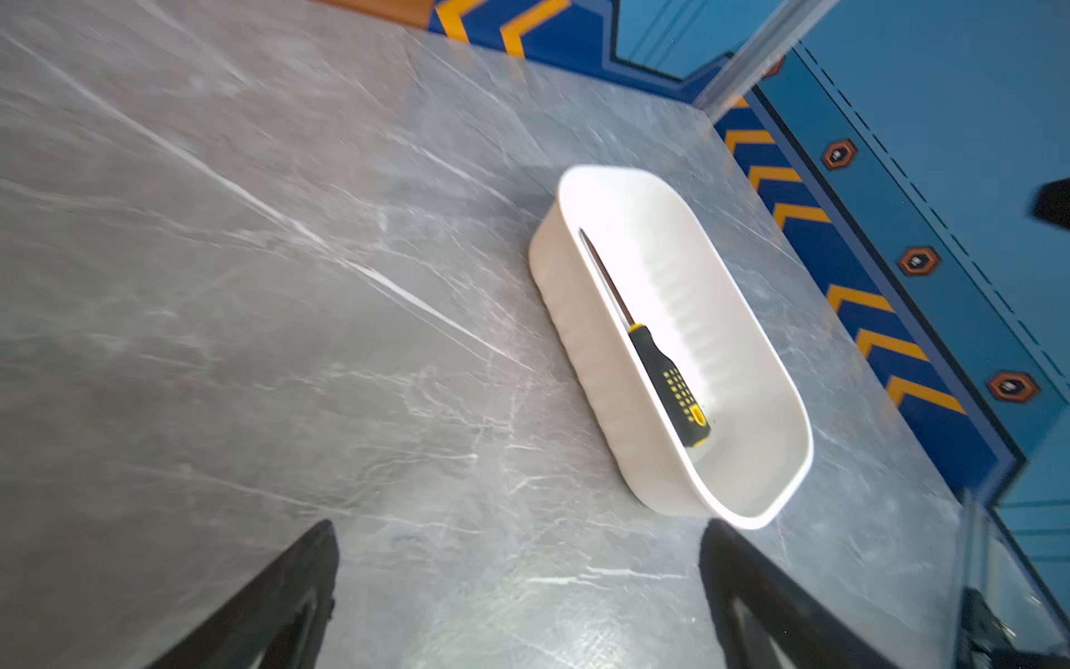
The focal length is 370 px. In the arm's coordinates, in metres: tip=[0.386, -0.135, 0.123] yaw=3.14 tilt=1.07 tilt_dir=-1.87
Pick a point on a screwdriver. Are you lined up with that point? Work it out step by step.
Screwdriver: pixel (689, 421)
Spot straight below the gripper: (413, 557)
Offset right in the picture ≈ 0.182 m
Offset up in the picture ≈ 0.079 m
Picture right, in the arm's axes = (cos(yaw), sin(yaw)) = (cos(3.14), sin(3.14)) = (-1.000, 0.002)
Picture up, in the arm's axes = (-sin(yaw), cos(yaw)) = (-0.002, -1.000)
Move = offset right * picture right + offset up * picture up = 0.182 * (-1.000, 0.002) + 0.079 * (-0.002, -1.000) = (-0.182, -0.079) m
Target = tip + move = (0.386, -0.135) + (-0.182, -0.079) = (0.204, -0.214) m
Length of the move = sqrt((-0.182)^2 + (-0.079)^2) = 0.198 m
Lined up (within 0.02 m)? 0.198 >= 0.02, so no
